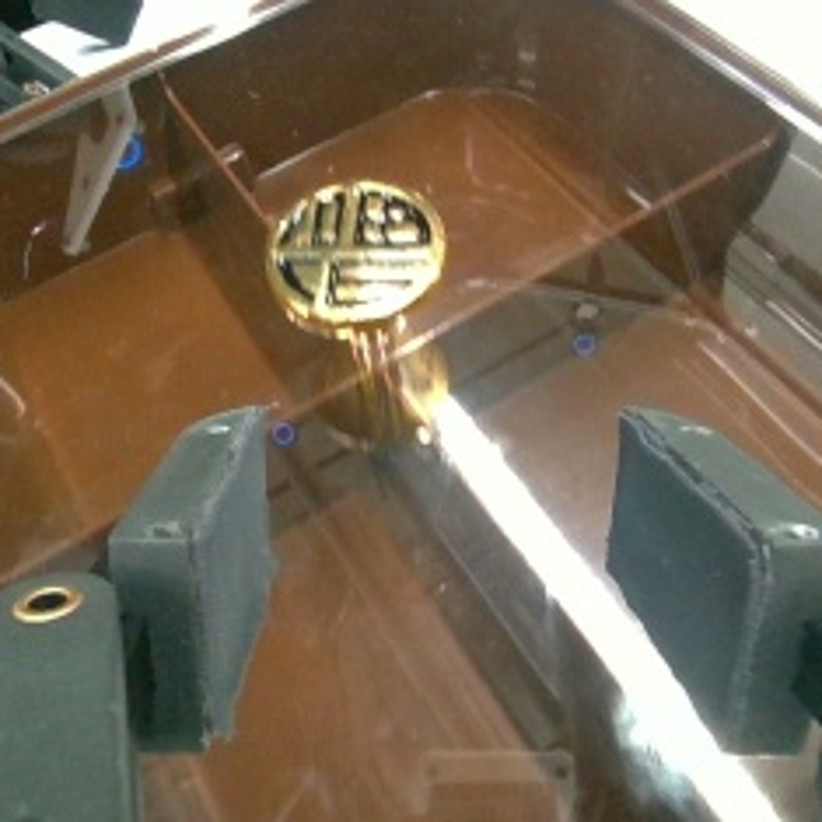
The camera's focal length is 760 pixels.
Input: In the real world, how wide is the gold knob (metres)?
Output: about 0.032 m
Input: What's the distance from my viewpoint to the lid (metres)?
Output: about 0.240 m
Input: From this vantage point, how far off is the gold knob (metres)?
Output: about 0.134 m
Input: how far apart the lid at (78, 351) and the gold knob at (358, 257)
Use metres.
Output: about 0.140 m
